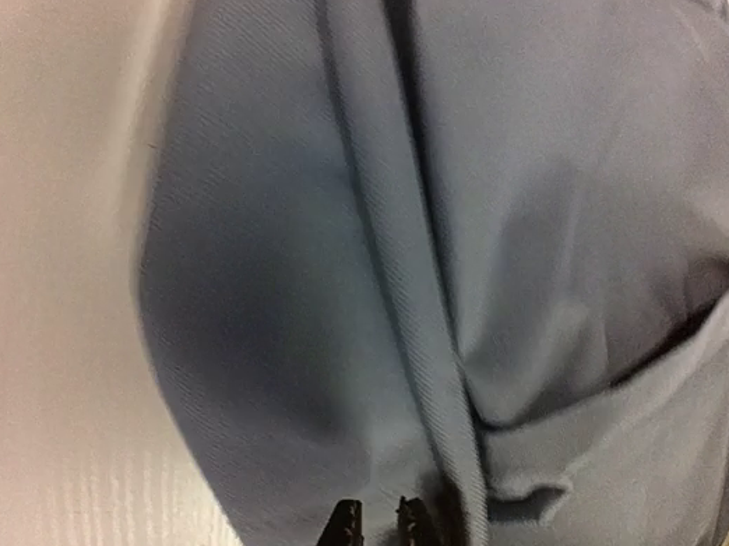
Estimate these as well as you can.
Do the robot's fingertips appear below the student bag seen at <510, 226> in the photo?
yes

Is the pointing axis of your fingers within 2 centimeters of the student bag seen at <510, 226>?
no

